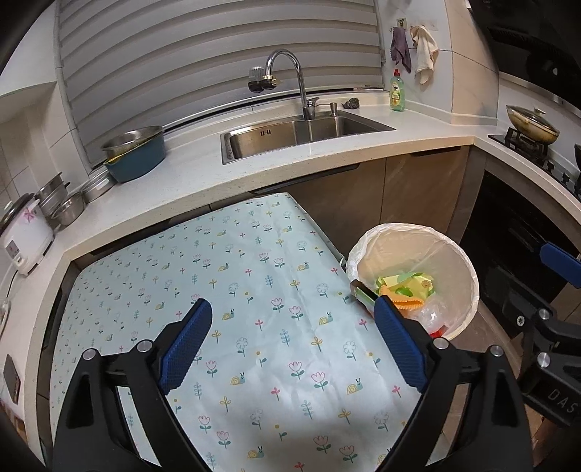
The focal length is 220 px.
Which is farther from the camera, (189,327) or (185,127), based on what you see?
(185,127)

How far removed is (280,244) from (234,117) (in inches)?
30.57

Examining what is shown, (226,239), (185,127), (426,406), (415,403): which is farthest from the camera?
(185,127)

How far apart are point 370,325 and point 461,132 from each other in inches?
34.60

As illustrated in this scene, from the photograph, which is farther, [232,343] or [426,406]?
[232,343]

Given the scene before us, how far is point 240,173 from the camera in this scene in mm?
501

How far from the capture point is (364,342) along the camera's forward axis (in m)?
0.24

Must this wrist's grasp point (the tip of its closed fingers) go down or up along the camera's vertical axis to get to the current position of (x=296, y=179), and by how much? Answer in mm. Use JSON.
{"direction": "up", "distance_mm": 173}

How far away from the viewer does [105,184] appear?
2.120ft

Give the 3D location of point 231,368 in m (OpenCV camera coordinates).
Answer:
(-0.075, 0.166, 0.237)

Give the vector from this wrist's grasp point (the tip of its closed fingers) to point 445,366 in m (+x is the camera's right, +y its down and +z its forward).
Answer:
(0.054, 0.011, -0.077)

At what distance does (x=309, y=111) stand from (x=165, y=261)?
0.82 metres

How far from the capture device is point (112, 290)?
1.202 feet

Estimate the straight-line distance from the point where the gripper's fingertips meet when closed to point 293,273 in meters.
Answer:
0.21

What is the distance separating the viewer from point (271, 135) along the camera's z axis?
91.4cm

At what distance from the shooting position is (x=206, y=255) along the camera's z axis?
1.318 feet

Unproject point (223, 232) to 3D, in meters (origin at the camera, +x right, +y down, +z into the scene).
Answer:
(-0.139, -0.007, 0.448)

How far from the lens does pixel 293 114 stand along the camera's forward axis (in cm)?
95.5

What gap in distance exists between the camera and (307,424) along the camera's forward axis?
17.5 centimetres

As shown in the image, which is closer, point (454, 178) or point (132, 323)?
point (132, 323)

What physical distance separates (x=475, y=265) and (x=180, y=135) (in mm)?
1548

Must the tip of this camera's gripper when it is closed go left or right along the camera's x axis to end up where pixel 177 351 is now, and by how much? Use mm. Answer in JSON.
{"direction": "left", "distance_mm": 45}

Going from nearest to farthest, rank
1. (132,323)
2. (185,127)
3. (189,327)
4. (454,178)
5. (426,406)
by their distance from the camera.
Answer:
(426,406)
(189,327)
(132,323)
(454,178)
(185,127)

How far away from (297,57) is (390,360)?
1.17 m

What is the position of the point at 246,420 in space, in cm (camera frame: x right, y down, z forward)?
(-5.0, 20.8, 18.5)

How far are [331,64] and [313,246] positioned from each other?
3.397ft

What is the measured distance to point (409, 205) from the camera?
2.465 feet
